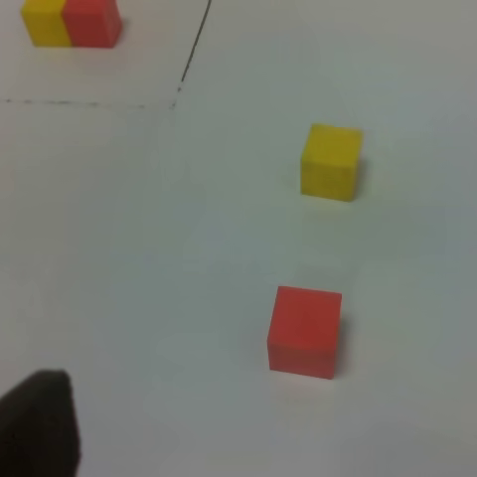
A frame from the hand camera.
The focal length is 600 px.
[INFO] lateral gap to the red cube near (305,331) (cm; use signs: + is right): 1.8
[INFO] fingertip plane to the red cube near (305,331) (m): 0.210
